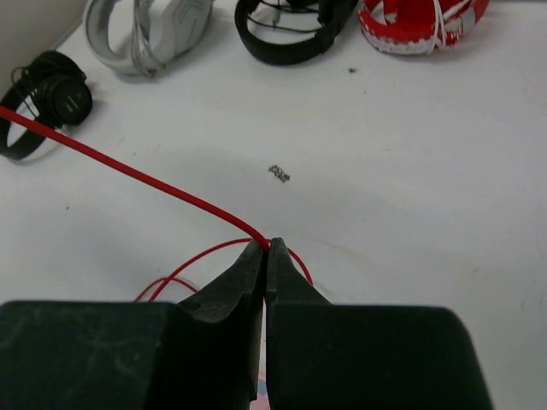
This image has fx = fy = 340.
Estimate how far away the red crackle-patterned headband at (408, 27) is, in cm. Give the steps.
Physical size ≈ 12.1 cm
Edge pixels: (361, 27), (471, 27)
Apparent size = 471 - 361 = 110 px
Distance from the camera = focal length × physical size / apparent size = 340 × 12.1 / 110 = 37.4 cm
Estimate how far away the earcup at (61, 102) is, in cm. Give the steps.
Physical size ≈ 6.6 cm
Edge pixels: (51, 116), (79, 79)
Apparent size = √((79 - 51)² + (116 - 79)²) = 46 px
Distance from the camera = focal length × physical size / apparent size = 340 × 6.6 / 46 = 48.8 cm
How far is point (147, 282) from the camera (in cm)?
33.9
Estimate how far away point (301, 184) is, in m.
0.352
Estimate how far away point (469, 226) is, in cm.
28.8
